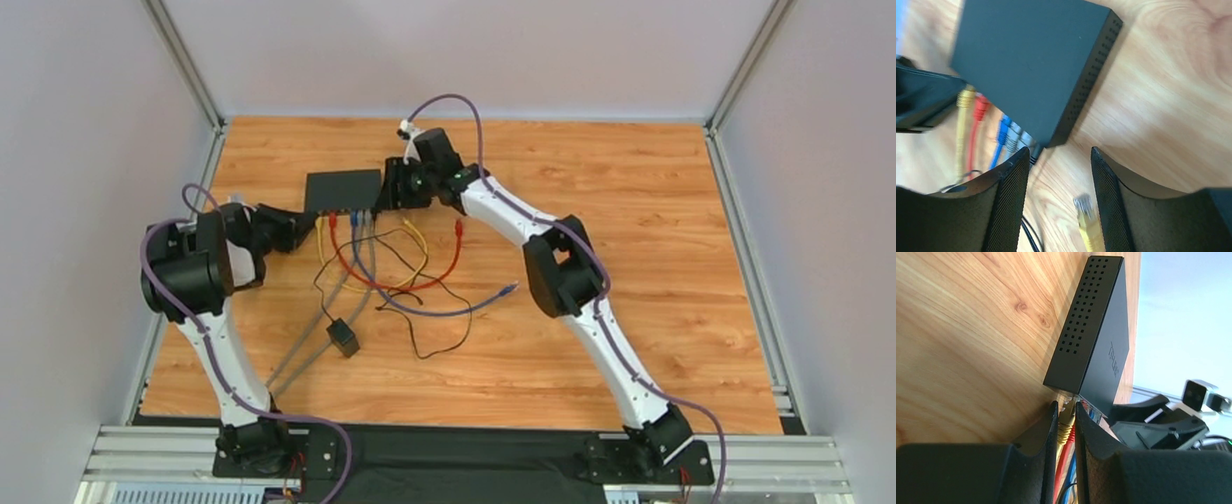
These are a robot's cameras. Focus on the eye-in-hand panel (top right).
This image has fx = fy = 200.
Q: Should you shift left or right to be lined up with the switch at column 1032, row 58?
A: left
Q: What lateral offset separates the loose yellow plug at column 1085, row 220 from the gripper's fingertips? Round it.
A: It's 0.02 metres to the right.
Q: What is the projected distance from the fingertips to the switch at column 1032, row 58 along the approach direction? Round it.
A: Something like 0.05 metres.
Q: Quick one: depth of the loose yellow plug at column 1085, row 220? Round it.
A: Somewhere near 0.16 metres.
